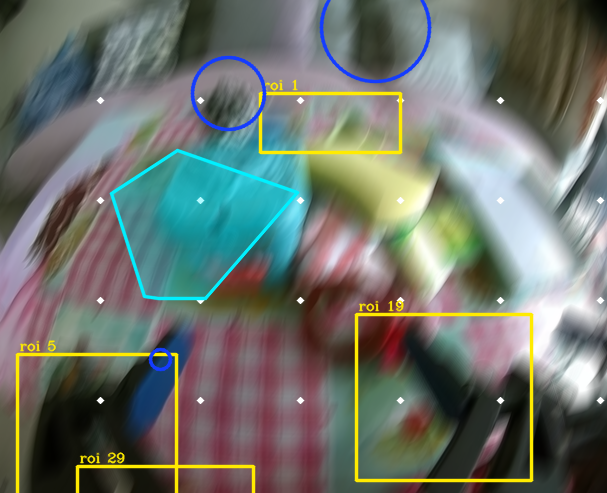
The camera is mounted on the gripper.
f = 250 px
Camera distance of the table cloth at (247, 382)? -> 13.6 centimeters
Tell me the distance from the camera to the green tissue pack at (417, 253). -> 17.2 centimeters
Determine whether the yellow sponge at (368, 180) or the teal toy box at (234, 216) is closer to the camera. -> the teal toy box
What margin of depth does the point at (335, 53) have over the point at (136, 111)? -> 40.2 centimeters
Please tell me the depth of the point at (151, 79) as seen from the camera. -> 68.5 centimeters
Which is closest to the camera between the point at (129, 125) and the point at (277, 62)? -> the point at (129, 125)
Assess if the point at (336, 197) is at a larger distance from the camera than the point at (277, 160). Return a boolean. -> true
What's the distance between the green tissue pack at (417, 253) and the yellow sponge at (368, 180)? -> 6.8 centimeters
